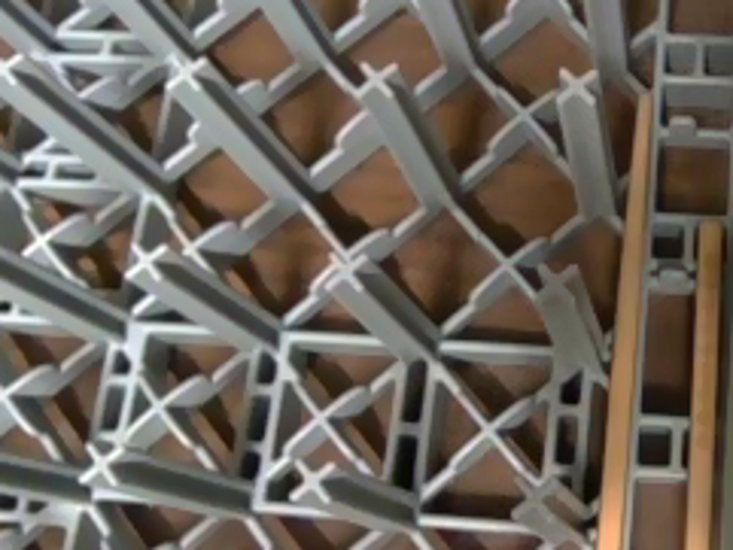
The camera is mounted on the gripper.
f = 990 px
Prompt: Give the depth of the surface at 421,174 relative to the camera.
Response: 31.0 cm

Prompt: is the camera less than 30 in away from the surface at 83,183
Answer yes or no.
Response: yes

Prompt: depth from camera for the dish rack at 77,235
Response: 37.9 cm

